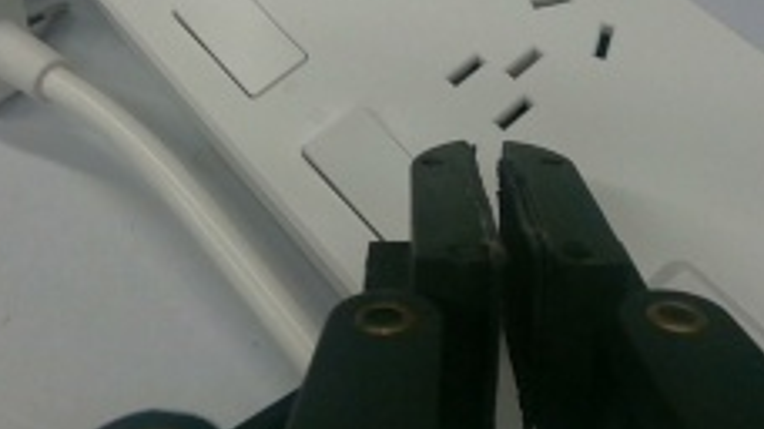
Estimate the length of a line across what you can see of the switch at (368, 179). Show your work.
Real size ≈ 1.3 cm
Opposite edges: (346, 200), (400, 150)
Size in the image = sqrt((400 - 346)^2 + (200 - 150)^2) = 74 px
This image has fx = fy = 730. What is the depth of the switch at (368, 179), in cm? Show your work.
Depth = focal length * real size / size in the image = 730 * 1.3 / 74 = 12.8 cm
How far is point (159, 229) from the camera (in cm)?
15.4
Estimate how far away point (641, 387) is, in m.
0.064
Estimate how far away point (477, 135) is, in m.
0.131
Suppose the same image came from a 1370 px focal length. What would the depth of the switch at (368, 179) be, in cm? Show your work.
Depth = focal length * real size / size in the image = 1370 * 1.3 / 74 = 24.1 cm
